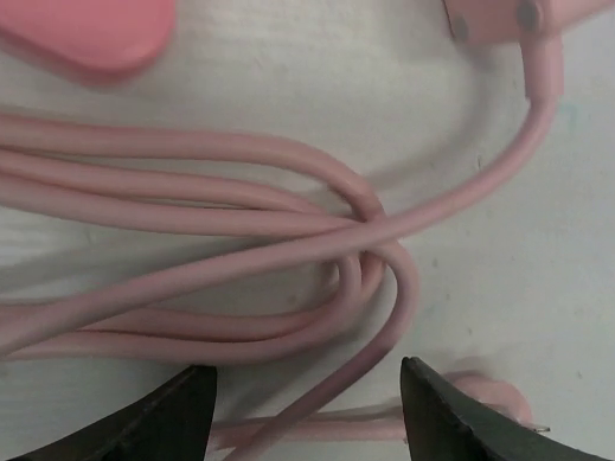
In the photo, the pink triangular socket strip seen at x=88, y=40 is found to the left of the gripper.
In the pointing direction, the distance still to close between the jaws and the pink triangular socket strip seen at x=88, y=40 is 3 centimeters.
